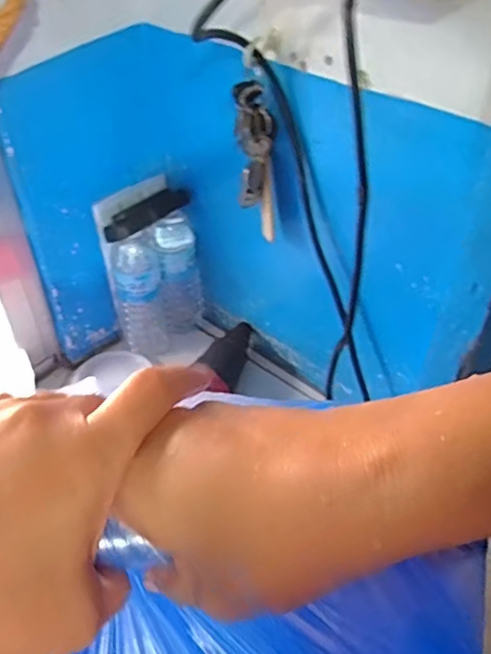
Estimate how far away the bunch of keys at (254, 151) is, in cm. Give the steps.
Endpoints: (255, 79), (265, 240)
Actual size ≈ 16.1 cm
Size in the image = √((265 − 255)² + (240 − 79)²) = 161 px
Focal length ≈ 610 px
Depth = focal length × actual size / size in the image = 610 × 16.1 / 161 = 61.0 cm
